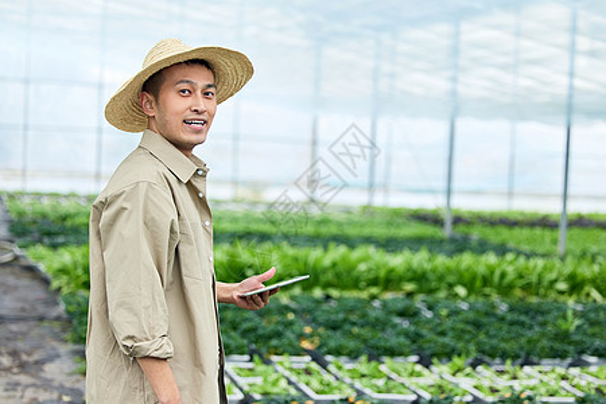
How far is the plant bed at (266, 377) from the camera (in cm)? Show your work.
Endpoints: (228, 394), (297, 392)
Real size ≈ 35.3 cm
Size in pixels = sqrt((297 - 228)^2 + (394 - 392)^2) = 69 px
Focal length ≈ 730 px
Depth = focal length * real size / size in pixels = 730 * 35.3 / 69 = 373.5 cm
